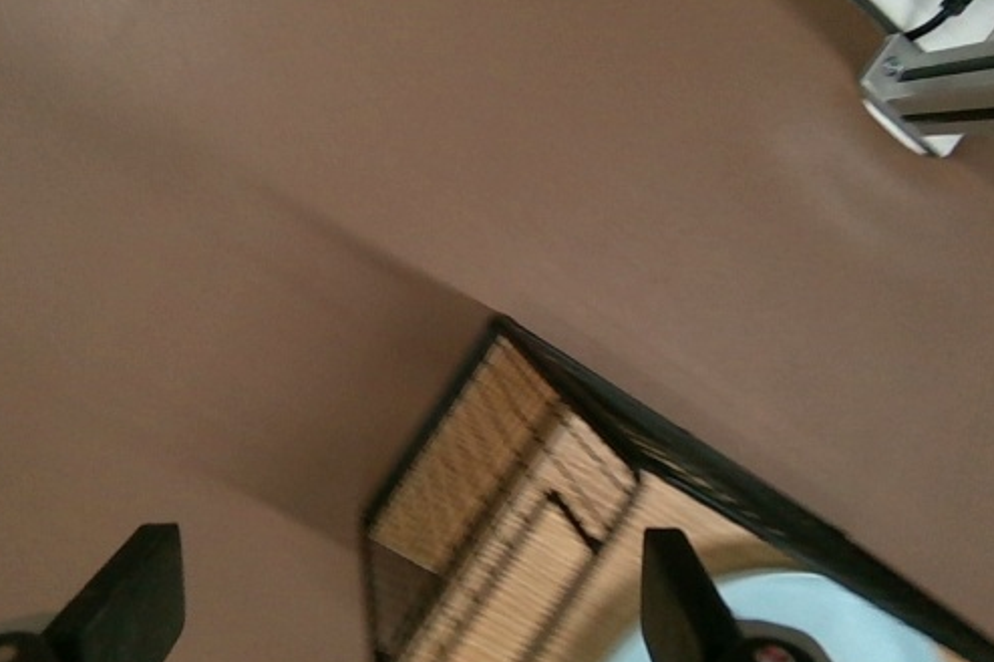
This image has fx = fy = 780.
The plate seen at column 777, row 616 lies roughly 26.1 cm from the fingertips.
